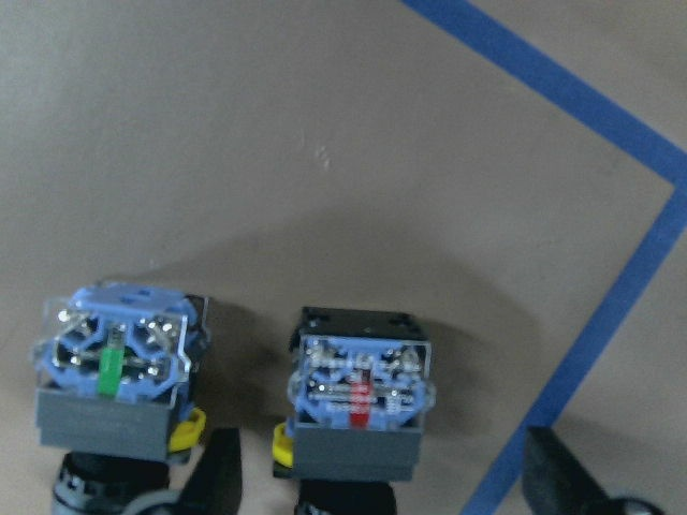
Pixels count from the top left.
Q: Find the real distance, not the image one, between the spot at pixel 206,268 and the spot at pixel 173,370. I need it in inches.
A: approx. 1.4 inches
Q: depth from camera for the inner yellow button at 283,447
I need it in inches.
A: approx. 5.1 inches
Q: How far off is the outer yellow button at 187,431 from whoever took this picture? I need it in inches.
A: approx. 5.1 inches
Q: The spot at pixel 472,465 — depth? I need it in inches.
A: approx. 6.3 inches
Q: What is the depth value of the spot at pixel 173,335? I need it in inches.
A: approx. 4.7 inches
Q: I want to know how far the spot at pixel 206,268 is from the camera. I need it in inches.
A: approx. 5.7 inches
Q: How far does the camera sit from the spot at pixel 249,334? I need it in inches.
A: approx. 5.8 inches
